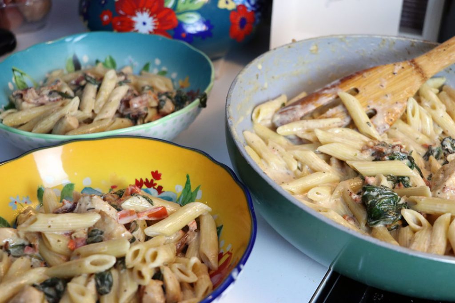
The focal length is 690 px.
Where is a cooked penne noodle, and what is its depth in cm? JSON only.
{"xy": [59, 222], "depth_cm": 43.5}
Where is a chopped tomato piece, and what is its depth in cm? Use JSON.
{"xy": [153, 213], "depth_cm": 46.0}
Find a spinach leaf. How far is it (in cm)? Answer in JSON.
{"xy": [381, 205], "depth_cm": 46.5}
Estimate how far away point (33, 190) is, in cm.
48.9
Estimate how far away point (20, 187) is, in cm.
48.4
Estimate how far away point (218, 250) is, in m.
0.450
